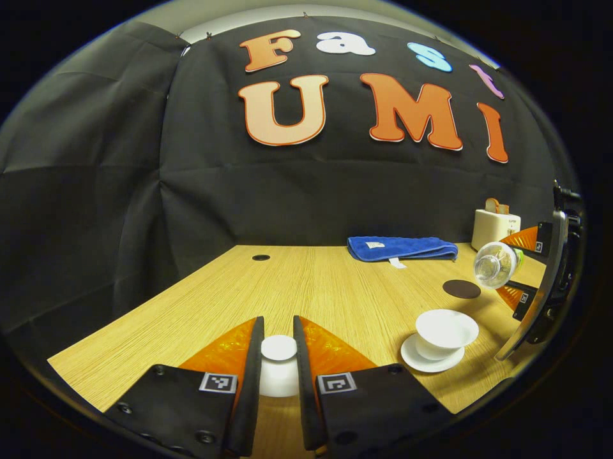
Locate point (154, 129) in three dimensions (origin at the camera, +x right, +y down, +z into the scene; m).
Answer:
(-0.519, -0.417, 0.495)

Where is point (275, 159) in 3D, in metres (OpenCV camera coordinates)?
(-0.100, -0.274, 0.660)

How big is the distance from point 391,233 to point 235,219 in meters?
0.573

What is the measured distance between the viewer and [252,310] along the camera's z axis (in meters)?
0.322

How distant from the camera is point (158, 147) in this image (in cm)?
53.4

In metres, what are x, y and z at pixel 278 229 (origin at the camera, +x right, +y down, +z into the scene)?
(-0.103, -0.001, 0.740)

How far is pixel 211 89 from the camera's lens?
0.553 meters

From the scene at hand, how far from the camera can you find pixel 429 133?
54.3cm

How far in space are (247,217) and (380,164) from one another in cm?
51.8

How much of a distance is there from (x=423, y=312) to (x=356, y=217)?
1.475ft

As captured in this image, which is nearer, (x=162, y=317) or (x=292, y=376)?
(x=292, y=376)

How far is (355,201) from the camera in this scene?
2.222 ft

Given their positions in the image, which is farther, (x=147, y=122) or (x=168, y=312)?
(x=147, y=122)

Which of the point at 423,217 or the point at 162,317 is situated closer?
the point at 162,317

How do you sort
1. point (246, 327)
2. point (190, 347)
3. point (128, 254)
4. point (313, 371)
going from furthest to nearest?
point (128, 254) → point (190, 347) → point (246, 327) → point (313, 371)

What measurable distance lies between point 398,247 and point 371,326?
1.301 feet

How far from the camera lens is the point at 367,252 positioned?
619 mm

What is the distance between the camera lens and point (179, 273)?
67.3cm

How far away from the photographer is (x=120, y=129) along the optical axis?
0.350 meters

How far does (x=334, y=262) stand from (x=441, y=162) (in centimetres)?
56.0

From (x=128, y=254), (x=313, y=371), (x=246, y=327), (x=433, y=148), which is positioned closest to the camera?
(x=313, y=371)

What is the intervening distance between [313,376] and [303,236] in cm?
67.0

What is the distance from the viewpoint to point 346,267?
1.797 feet
